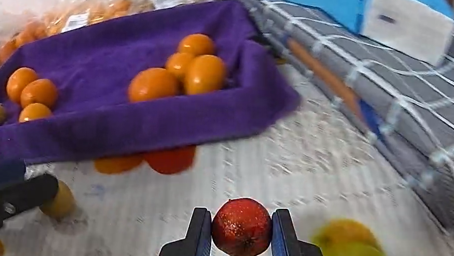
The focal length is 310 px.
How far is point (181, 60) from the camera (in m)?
0.257
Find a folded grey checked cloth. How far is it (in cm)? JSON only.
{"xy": [436, 109], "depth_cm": 18.4}
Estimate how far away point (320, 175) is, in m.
0.189
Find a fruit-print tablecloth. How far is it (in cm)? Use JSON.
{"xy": [336, 159], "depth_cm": 19.7}
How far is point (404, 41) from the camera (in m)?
0.250
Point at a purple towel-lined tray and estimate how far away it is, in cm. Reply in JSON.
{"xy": [115, 134], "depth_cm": 21.0}
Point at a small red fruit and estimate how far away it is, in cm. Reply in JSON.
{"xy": [241, 228], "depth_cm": 11.0}
